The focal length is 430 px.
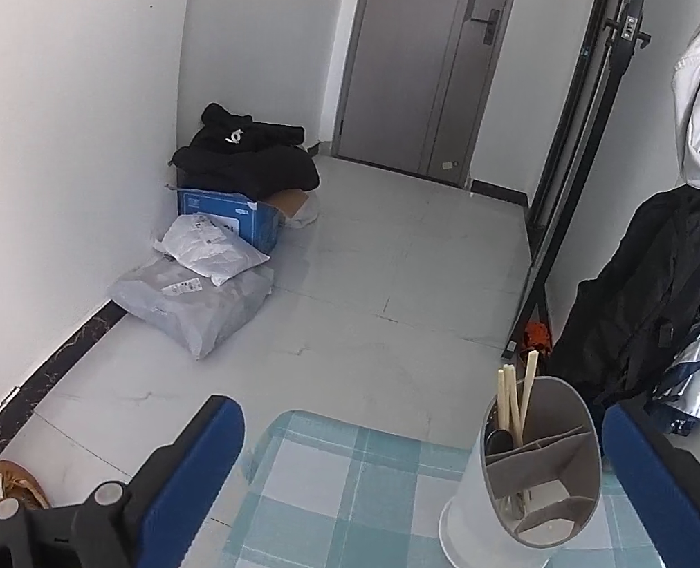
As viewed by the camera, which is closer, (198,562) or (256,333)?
(198,562)

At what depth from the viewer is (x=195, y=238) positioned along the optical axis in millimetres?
1218

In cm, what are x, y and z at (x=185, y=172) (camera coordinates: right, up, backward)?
(-51.7, 33.7, -121.8)

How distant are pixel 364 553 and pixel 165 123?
1195 mm

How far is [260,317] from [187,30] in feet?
2.987

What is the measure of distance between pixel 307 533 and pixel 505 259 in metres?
1.657

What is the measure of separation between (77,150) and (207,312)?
533 millimetres

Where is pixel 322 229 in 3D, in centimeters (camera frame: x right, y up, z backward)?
(-11.7, 22.6, -177.9)

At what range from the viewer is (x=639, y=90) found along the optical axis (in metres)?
0.827

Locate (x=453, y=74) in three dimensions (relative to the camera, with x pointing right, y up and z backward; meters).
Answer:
(0.552, 1.201, -2.170)

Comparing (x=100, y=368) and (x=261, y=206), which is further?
(x=261, y=206)

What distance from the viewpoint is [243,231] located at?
1339 millimetres

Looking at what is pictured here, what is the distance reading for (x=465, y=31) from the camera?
2017 millimetres

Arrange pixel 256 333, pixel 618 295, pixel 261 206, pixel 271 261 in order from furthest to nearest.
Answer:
1. pixel 271 261
2. pixel 261 206
3. pixel 256 333
4. pixel 618 295

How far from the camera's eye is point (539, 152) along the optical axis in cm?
222.7

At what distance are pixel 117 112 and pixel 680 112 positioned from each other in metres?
1.153

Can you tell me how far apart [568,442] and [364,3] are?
2.521m

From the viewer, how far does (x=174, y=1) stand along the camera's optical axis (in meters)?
0.917

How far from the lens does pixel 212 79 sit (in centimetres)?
130.2

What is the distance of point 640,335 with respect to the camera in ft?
1.507

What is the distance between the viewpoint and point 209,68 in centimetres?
125.9

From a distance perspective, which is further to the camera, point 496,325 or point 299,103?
point 299,103

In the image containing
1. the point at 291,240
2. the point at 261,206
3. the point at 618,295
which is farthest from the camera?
the point at 291,240
